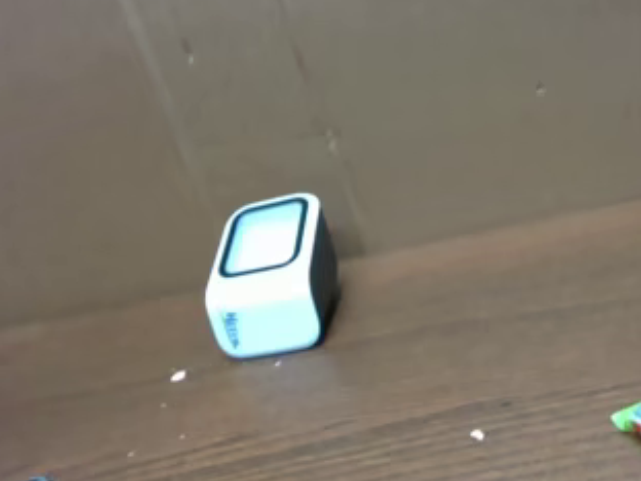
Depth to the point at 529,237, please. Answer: About 57.6cm.
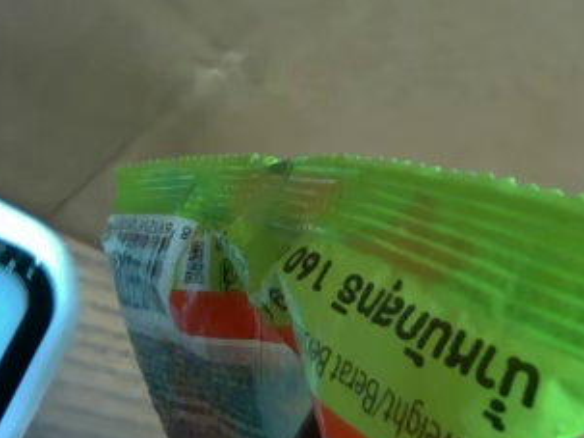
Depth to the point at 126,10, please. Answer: About 19.0cm.
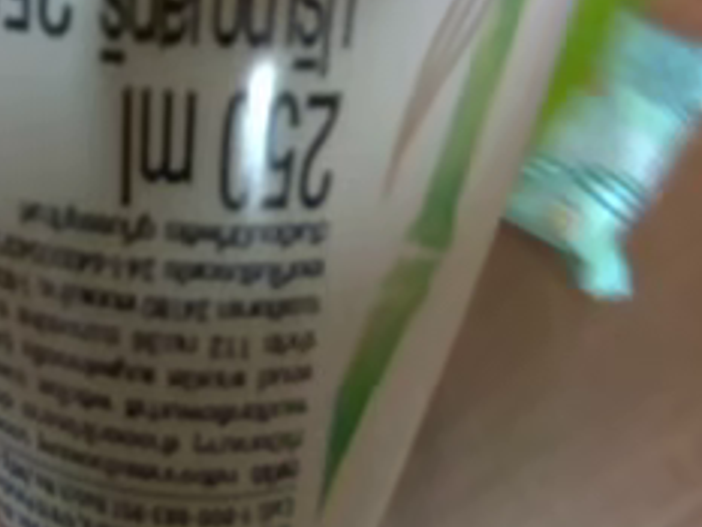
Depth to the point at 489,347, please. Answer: About 32.1cm.
